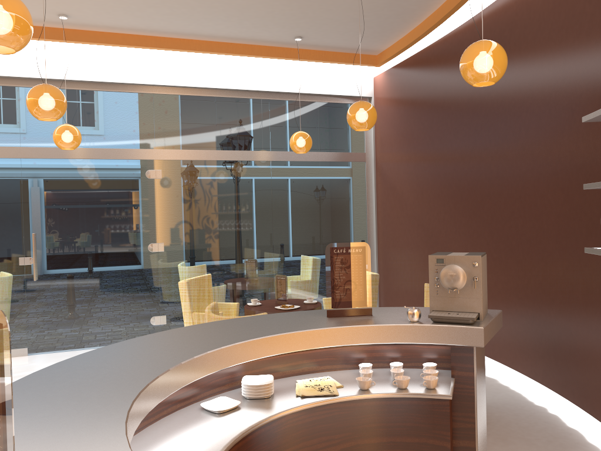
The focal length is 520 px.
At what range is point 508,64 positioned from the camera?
5076 mm

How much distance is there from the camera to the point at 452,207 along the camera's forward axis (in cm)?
621

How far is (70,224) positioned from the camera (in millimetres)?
6761

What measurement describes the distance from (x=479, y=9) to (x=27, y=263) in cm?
617

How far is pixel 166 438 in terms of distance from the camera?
6.63 feet

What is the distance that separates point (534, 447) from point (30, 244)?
6.01 metres

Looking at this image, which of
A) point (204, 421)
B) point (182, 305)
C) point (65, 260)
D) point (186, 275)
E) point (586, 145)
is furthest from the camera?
point (186, 275)

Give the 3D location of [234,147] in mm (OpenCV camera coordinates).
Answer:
(-947, -1116, 7467)

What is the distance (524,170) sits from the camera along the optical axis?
4852 mm

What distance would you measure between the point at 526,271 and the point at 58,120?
5.82m

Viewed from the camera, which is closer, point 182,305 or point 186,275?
point 182,305

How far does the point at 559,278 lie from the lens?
14.3 feet

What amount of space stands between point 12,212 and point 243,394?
5.37m

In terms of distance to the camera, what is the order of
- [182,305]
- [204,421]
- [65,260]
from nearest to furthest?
[204,421] < [182,305] < [65,260]

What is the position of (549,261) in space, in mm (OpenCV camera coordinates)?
(2154, 313, 4510)

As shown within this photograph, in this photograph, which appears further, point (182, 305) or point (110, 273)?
point (110, 273)

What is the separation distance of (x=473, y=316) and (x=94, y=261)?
556 centimetres

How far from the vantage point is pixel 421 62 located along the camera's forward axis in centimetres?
680

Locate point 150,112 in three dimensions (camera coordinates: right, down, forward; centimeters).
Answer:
(-204, -154, 708)

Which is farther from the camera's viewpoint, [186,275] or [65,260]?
[186,275]

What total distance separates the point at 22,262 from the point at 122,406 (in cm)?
580

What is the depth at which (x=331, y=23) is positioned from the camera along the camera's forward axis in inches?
249

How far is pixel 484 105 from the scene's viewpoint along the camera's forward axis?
553 centimetres
